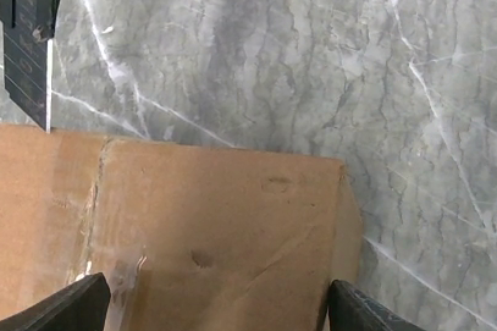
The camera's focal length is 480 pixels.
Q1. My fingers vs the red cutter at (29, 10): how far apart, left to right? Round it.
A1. 6 cm to the left

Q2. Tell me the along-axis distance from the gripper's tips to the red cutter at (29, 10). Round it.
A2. About 7 cm

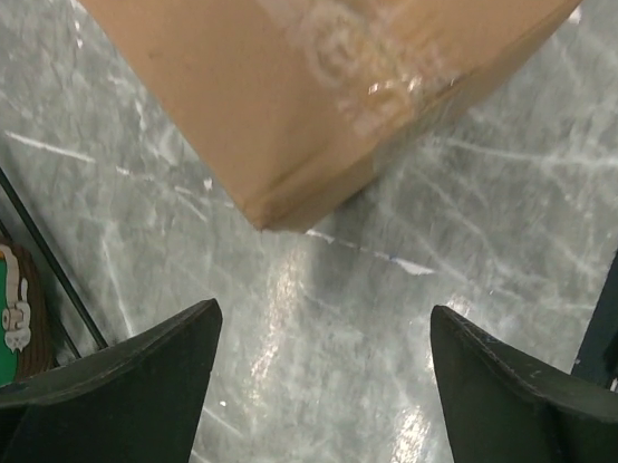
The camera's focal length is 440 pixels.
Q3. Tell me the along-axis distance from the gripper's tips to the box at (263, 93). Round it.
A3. About 8 cm

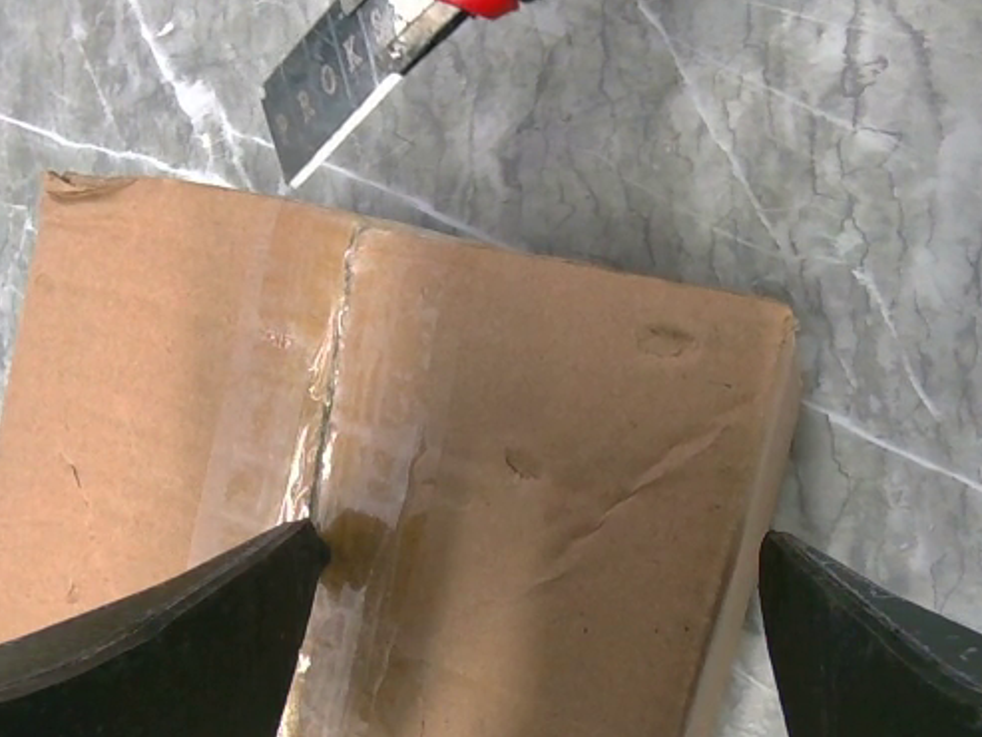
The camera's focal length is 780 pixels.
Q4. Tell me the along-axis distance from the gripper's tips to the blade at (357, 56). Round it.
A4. About 7 cm

